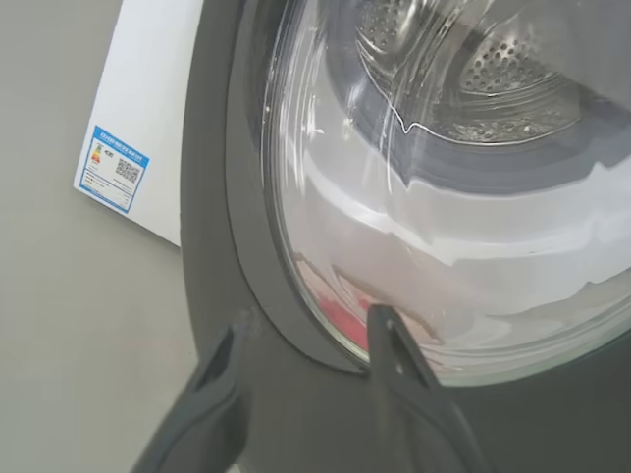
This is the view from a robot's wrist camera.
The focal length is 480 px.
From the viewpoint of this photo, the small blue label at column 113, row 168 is 64cm away.
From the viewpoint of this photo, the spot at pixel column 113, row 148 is 62cm away.
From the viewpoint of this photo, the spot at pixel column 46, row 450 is 49cm away.
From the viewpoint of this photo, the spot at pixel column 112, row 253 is 67cm away.
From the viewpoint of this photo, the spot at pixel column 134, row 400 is 57cm away.
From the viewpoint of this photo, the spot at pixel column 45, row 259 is 62cm away.
